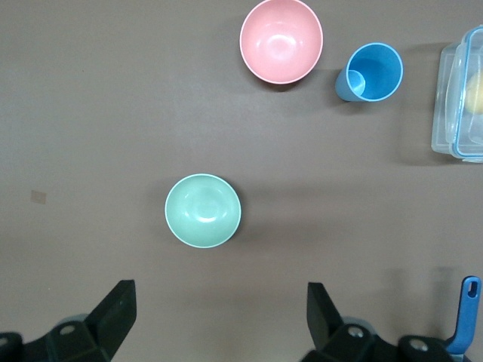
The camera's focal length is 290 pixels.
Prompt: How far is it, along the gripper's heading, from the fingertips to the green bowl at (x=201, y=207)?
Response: 15.6 in.

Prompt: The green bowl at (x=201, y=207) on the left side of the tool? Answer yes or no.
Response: Yes.

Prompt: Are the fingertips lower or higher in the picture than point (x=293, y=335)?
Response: Higher.

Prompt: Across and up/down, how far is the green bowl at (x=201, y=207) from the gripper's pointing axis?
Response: Left by 2.6 in, down by 1.4 in.

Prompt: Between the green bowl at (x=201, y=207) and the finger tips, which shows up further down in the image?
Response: The finger tips.

